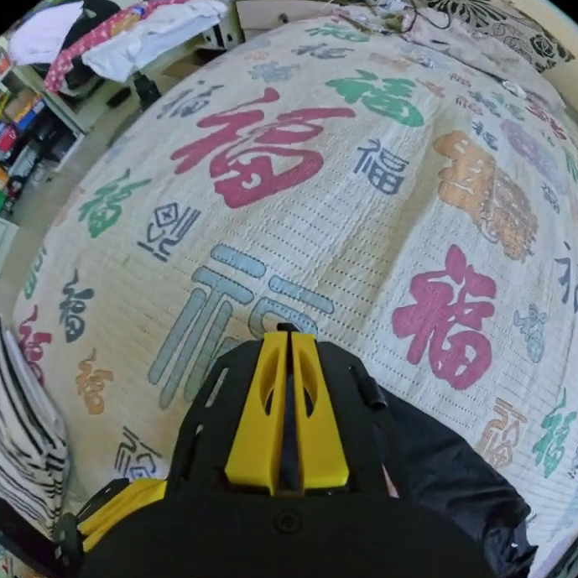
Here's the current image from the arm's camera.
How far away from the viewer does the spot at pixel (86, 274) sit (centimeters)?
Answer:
21.3 centimeters
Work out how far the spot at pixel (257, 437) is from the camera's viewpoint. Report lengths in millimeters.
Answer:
61 millimeters
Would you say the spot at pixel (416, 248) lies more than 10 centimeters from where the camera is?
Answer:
Yes
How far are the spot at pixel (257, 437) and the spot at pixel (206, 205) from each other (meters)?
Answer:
0.215 meters
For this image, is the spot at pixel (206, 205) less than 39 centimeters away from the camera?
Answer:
Yes
